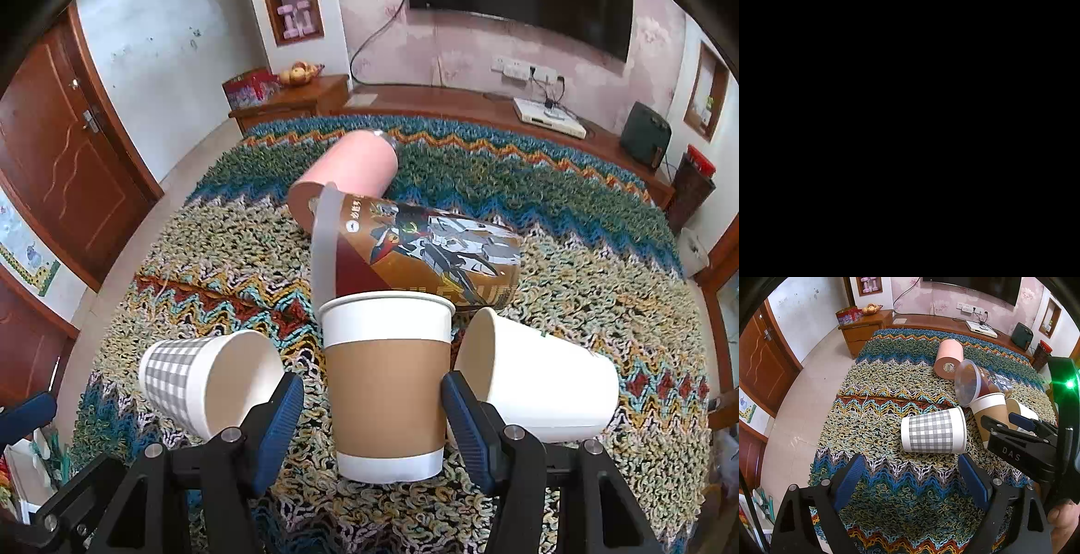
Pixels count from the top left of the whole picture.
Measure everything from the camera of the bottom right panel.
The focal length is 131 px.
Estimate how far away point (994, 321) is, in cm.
99.2
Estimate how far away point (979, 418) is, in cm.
19.4
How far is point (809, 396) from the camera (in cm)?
112.8
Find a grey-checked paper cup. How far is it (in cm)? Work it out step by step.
Pixel: (932, 433)
Edge pixels: (900, 434), (966, 429)
Size in pixels = √((966 − 900)² + (434 − 429)²) = 66 px
Physical size ≈ 8.4 cm
Depth = focal length × physical size ÷ size in pixels = 131 × 8.4 ÷ 66 = 16.7 cm
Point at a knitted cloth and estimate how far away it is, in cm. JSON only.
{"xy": [888, 387], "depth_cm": 27.5}
